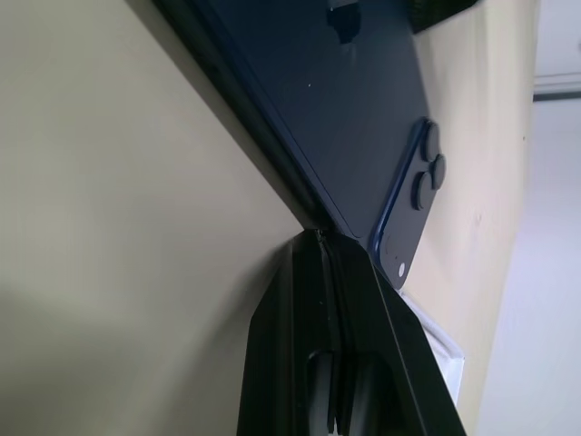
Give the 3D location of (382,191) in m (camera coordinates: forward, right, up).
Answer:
(0.124, 0.033, 0.009)

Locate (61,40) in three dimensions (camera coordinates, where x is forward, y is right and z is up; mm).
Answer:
(53, -34, 27)

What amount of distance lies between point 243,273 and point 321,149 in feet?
0.12

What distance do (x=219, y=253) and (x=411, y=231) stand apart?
0.331 feet

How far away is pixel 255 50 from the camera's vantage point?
6.8 cm

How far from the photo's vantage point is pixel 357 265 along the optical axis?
2.91 inches

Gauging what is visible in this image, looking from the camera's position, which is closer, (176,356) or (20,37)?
(20,37)

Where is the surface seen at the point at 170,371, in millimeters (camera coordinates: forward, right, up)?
(70, -23, -30)

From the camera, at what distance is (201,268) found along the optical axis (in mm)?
73

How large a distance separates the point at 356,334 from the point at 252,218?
3.6 centimetres

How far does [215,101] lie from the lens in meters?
0.07

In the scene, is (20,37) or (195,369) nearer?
(20,37)

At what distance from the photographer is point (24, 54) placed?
5.0 centimetres

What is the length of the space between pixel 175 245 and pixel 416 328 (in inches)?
1.87

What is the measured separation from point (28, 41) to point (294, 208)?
64 millimetres

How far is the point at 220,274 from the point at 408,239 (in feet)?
0.32

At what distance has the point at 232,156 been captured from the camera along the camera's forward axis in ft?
0.25

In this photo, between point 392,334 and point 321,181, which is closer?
point 392,334

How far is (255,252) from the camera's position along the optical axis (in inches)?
3.34

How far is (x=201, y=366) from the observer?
0.249ft

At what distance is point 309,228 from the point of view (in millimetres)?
93
